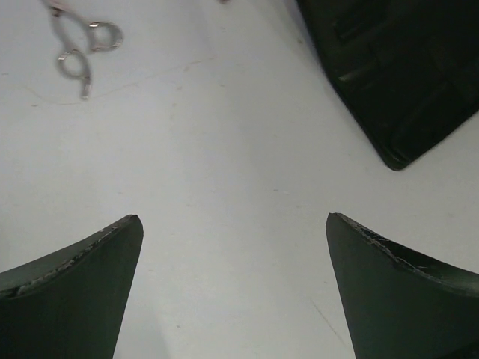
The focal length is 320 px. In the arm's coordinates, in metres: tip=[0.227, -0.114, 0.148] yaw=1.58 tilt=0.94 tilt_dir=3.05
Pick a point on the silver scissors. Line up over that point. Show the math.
Silver scissors: pixel (98, 45)
Spot straight below the gripper: (213, 210)
Offset right in the picture ~ -0.101 m
Offset up in the picture ~ 0.145 m
Picture right, in the arm's axes = (cos(yaw), sin(yaw)) = (cos(1.58), sin(1.58)) = (-0.009, 1.000)
Picture up, in the arm's axes = (-sin(yaw), cos(yaw)) = (-1.000, -0.009)
Move = offset right * picture right + offset up * picture up = -0.101 * (-0.009, 1.000) + 0.145 * (-1.000, -0.009) = (-0.144, -0.102) m
Target = tip + move = (0.227, -0.114) + (-0.144, -0.102) = (0.083, -0.216) m
Distance to move = sqrt((-0.144)**2 + (-0.102)**2) = 0.176 m
Lined up already (within 0.02 m)? 0.176 >= 0.02, so no
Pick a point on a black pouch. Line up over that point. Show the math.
Black pouch: pixel (422, 57)
Spot straight below the gripper: (213, 210)
Offset right in the picture ~ 0.203 m
Offset up in the picture ~ 0.146 m
Picture right, in the arm's axes = (cos(yaw), sin(yaw)) = (cos(1.58), sin(1.58)) = (-0.009, 1.000)
Picture up, in the arm's axes = (-sin(yaw), cos(yaw)) = (-1.000, -0.009)
Move = offset right * picture right + offset up * picture up = 0.203 * (-0.009, 1.000) + 0.146 * (-1.000, -0.009) = (-0.148, 0.202) m
Target = tip + move = (0.227, -0.114) + (-0.148, 0.202) = (0.079, 0.088) m
Distance to move = sqrt((-0.148)**2 + 0.202**2) = 0.250 m
Lined up already (within 0.02 m)? 0.250 >= 0.02, so no
